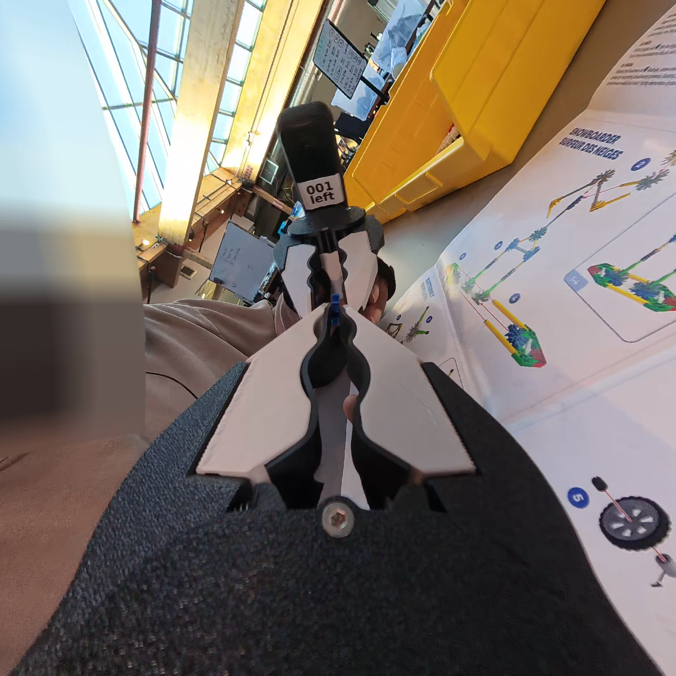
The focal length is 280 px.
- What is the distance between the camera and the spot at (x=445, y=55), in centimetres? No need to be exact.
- 21 centimetres
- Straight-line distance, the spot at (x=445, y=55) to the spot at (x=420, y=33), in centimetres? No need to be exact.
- 248 centimetres
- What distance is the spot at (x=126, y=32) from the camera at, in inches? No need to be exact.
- 169 inches
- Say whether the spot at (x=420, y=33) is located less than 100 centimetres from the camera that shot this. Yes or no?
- No
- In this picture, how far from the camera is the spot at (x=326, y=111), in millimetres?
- 212 millimetres
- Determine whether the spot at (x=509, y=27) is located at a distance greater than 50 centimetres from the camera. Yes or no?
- No
